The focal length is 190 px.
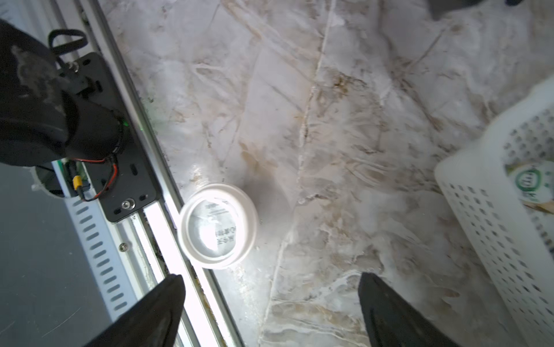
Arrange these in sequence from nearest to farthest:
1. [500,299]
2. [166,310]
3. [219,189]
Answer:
[166,310] < [219,189] < [500,299]

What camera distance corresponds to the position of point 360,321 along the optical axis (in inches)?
9.31

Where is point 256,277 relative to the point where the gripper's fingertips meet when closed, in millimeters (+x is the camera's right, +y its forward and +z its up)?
(-21, 147, -70)

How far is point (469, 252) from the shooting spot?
0.238 m

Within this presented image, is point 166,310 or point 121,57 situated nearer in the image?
point 166,310

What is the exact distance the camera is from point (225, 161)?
0.824 ft

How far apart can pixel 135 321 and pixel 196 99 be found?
0.242m

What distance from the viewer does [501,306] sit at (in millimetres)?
234

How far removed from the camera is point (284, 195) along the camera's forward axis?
247 millimetres

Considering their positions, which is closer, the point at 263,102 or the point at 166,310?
the point at 166,310

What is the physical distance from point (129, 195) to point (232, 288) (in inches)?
6.57

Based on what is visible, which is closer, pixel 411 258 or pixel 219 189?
pixel 219 189

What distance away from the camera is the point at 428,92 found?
9.82 inches

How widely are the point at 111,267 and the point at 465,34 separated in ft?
1.743

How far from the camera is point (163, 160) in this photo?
257 millimetres

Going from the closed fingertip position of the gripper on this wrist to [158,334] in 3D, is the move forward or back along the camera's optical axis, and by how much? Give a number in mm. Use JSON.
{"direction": "back", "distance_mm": 17}

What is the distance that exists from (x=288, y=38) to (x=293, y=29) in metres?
0.014

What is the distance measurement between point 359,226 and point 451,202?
0.107 m

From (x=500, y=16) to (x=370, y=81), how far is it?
0.186 m

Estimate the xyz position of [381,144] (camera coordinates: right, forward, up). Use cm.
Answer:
(13.8, 24.7, 3.4)

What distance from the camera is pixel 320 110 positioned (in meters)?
0.252

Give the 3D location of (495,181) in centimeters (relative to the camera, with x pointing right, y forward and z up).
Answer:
(17.1, 14.9, -0.6)

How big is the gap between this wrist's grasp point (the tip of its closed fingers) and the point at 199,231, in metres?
0.107

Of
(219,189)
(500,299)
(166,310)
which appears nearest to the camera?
(166,310)

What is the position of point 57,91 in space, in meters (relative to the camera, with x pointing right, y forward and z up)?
(-0.196, 0.176, 0.069)

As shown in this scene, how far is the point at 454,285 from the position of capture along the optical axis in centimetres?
23.6

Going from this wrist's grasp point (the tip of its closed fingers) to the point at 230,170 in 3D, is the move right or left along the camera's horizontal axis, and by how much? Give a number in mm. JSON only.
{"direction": "left", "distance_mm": 55}
